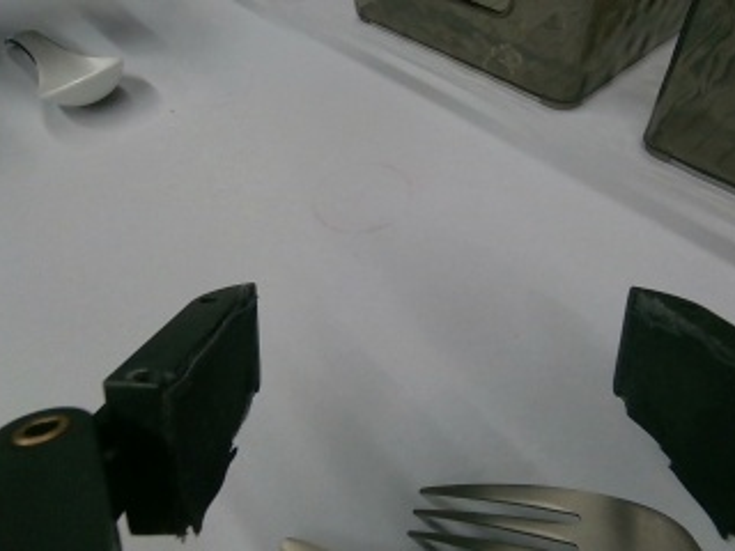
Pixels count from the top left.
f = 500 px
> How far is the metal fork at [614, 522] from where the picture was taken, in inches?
4.4 in
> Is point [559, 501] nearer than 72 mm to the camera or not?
no
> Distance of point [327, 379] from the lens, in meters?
0.148 m
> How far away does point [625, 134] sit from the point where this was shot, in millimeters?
197 mm
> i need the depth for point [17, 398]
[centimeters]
16.0 cm
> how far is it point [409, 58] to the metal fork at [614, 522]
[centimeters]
22.4 cm
